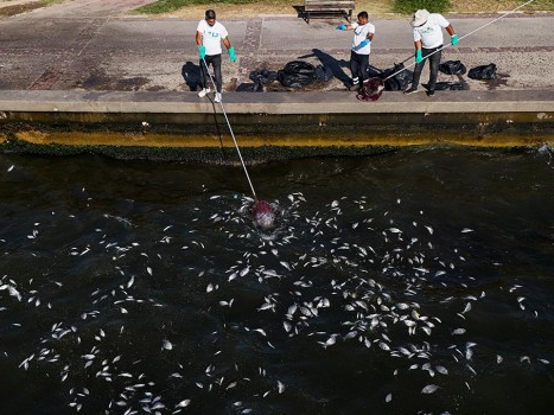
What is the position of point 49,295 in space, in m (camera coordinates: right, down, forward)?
(-4.05, 1.57, 10.25)

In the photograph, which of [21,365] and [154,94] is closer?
[21,365]

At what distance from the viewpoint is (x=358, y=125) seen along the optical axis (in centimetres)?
1374

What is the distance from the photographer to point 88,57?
55.5 feet

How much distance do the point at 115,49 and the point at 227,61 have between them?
371 centimetres

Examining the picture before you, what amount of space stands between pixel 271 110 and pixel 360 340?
6115mm

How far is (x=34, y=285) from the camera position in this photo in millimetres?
10470

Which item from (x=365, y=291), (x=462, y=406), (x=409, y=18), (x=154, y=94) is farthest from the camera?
(x=409, y=18)

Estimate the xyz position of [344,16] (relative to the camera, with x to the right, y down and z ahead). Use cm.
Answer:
(226, -642, 1953)

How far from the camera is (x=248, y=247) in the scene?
11.3m

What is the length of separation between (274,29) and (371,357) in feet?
42.1

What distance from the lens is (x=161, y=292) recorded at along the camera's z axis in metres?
10.4

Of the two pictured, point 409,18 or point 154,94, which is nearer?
point 154,94

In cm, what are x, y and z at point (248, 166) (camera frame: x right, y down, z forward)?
(-69, -99, 1408)

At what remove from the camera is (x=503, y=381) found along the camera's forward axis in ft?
28.8

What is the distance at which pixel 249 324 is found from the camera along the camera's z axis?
9.76 metres

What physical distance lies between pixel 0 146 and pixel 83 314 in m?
6.70

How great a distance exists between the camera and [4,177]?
44.9 ft

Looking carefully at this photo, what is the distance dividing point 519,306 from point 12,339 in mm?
8513

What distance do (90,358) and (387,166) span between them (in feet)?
26.2

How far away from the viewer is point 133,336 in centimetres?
953

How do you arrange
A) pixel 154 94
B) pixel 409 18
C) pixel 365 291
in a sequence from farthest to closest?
pixel 409 18, pixel 154 94, pixel 365 291

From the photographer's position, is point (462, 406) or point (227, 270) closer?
point (462, 406)
